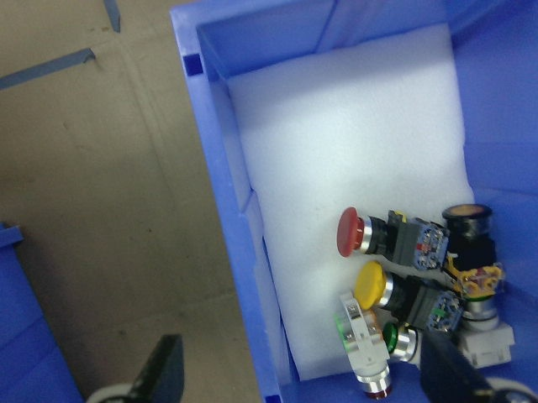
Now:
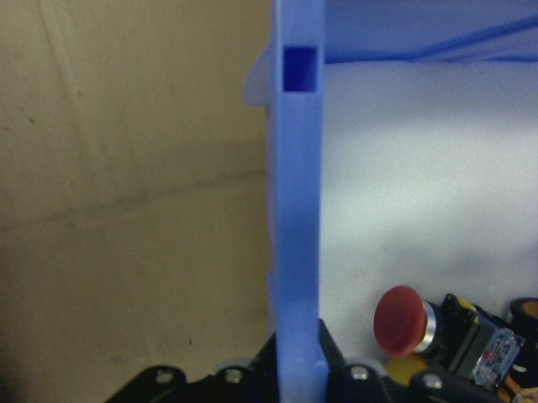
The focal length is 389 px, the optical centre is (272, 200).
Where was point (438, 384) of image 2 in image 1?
on the gripper
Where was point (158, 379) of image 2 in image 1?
on the gripper
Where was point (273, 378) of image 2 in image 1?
on the gripper
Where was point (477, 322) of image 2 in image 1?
moved
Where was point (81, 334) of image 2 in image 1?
out of view
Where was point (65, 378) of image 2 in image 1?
out of view
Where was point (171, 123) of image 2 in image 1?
hidden
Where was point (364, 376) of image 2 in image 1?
on the gripper
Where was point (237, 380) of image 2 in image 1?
on the gripper
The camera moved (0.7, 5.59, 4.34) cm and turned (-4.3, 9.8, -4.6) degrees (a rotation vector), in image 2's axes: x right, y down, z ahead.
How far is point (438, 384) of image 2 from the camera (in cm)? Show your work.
Match in image 1: it moves with the camera, so can't triangulate
Estimated depth ≈ 10.3 cm
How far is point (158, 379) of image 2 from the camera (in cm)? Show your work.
Match in image 1: it moves with the camera, so can't triangulate
Estimated depth ≈ 10.8 cm
